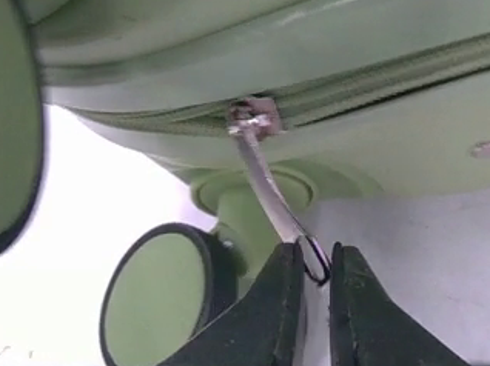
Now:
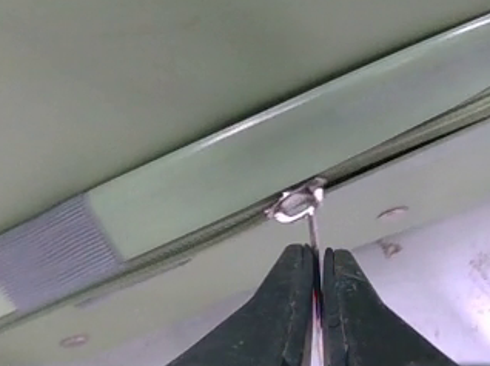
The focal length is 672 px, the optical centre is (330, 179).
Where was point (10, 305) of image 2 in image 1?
out of view
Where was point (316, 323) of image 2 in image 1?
on the gripper
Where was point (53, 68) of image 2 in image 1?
out of view
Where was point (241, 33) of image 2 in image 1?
out of view
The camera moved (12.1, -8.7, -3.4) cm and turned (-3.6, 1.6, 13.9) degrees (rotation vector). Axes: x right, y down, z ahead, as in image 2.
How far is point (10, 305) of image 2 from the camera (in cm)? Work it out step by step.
In image 1: out of view, so can't triangulate
Estimated depth ≈ 14.9 cm
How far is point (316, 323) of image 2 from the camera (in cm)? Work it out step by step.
In image 1: it moves with the camera, so can't triangulate
Estimated depth ≈ 10.4 cm
